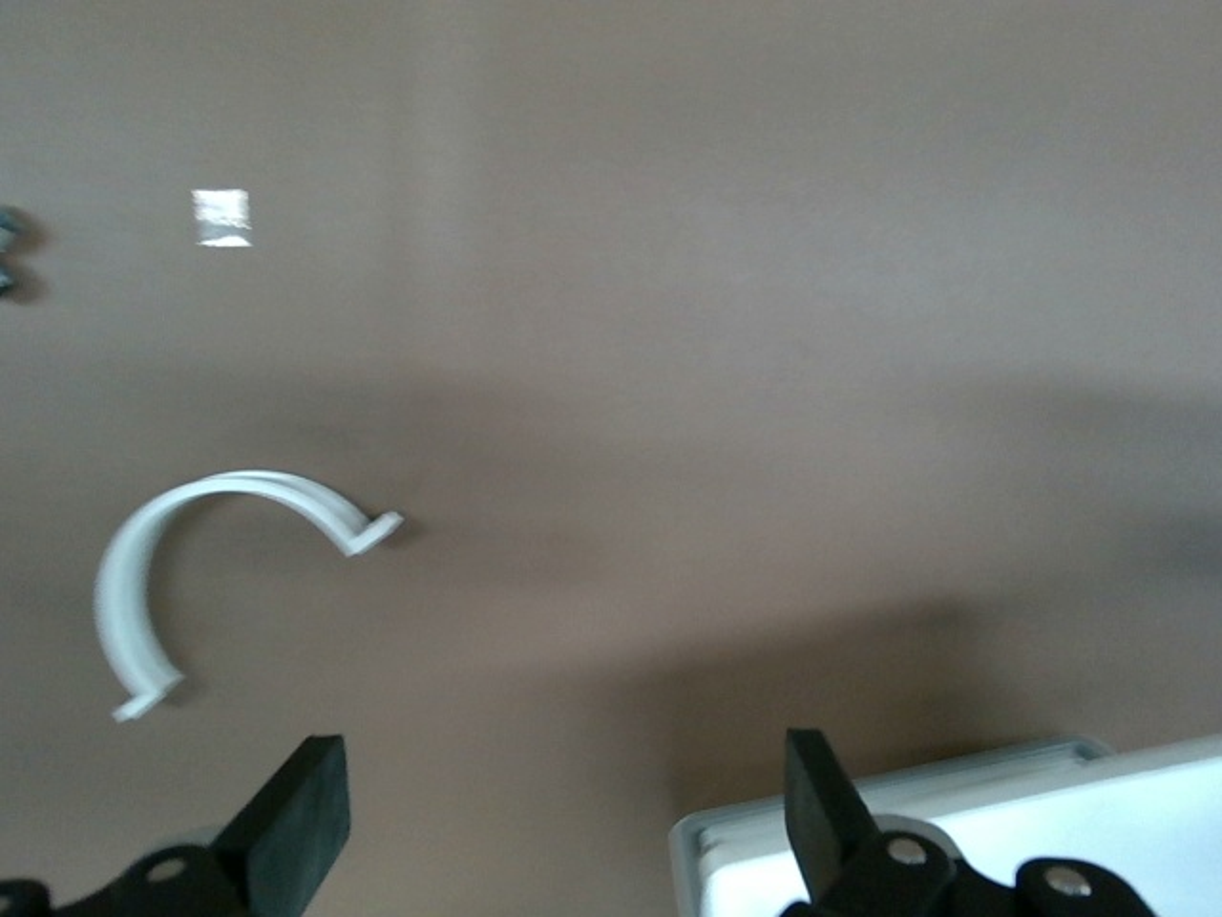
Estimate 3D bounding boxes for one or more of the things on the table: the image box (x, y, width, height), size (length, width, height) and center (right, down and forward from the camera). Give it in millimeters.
- white curved plastic piece: [95, 470, 308, 252]; [204, 95, 18]; [-230, 59, 432] mm

